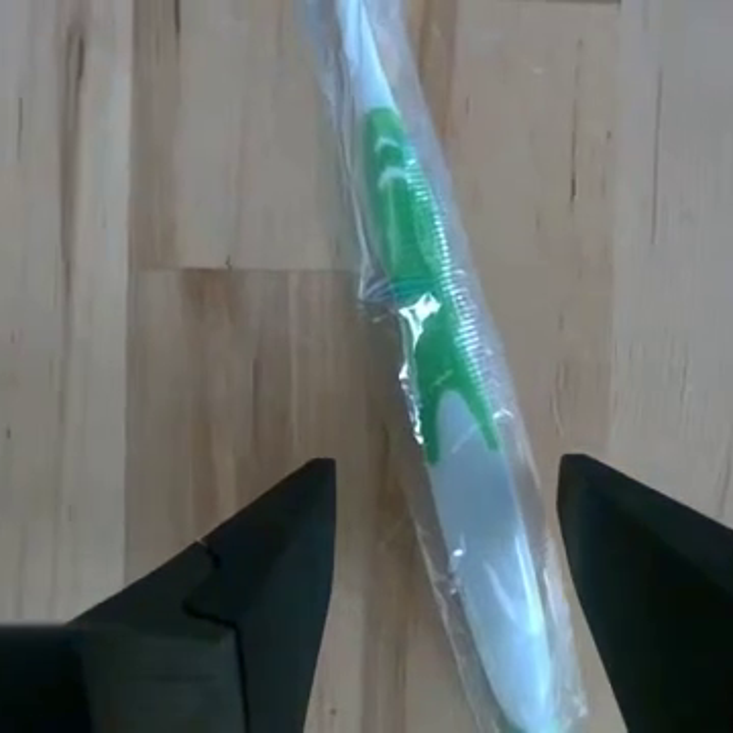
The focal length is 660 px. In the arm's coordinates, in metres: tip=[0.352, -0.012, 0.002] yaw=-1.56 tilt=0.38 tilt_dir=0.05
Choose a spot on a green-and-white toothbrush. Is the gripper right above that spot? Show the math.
Green-and-white toothbrush: pixel (475, 467)
Spot straight below the gripper: (456, 474)
Offset right in the picture ≈ 0.003 m
Offset up in the picture ≈ 0.001 m
Picture right, in the arm's axes = (cos(yaw), sin(yaw)) = (cos(-1.56), sin(-1.56)) = (0.011, -1.000)
Picture up, in the arm's axes = (-sin(yaw), cos(yaw)) = (1.000, 0.011)
Move = offset right · picture right + offset up · picture up = 0.003 · (0.011, -1.000) + 0.001 · (1.000, 0.011) = (0.001, -0.003) m
New position = tip + move = (0.352, -0.012) + (0.001, -0.003) = (0.353, -0.015) m
Length of the move = √(0.001² + (-0.003)²) = 0.003 m
Lined up (within 0.02 m)? 0.003 < 0.02, so yes
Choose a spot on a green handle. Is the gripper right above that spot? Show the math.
Green handle: pixel (408, 227)
Spot straight below the gripper: (456, 474)
Offset right in the picture ≈ -0.009 m
Offset up in the picture ≈ 0.042 m
Picture right, in the arm's axes = (cos(yaw), sin(yaw)) = (cos(-1.56), sin(-1.56)) = (0.011, -1.000)
Picture up, in the arm's axes = (-sin(yaw), cos(yaw)) = (1.000, 0.011)
Move = offset right · picture right + offset up · picture up = -0.009 · (0.011, -1.000) + 0.042 · (1.000, 0.011) = (0.042, 0.009) m
New position = tip + move = (0.352, -0.012) + (0.042, 0.009) = (0.394, -0.003) m
Length of the move = √(0.042² + 0.009²) = 0.043 m
Lined up (within 0.02 m)? 0.043 ≥ 0.02, so no
